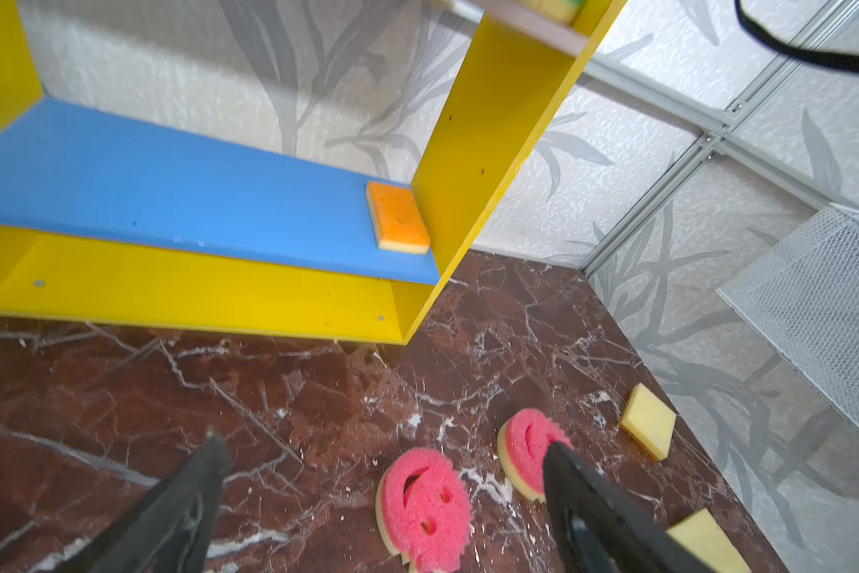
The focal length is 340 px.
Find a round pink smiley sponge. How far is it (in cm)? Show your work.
Position in the image: (526, 435)
Edges: (513, 484), (546, 416)
Size in pixels = sqrt((546 - 513)^2 + (484 - 416)^2) = 76 px
Actual size ≈ 9.9 cm
Depth = focal length * actual size / size in pixels = 340 * 9.9 / 76 = 44.3 cm
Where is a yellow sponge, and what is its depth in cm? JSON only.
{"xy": [647, 418], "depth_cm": 57.7}
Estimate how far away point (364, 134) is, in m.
0.61
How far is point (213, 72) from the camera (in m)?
0.51
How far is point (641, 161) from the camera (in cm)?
73.9
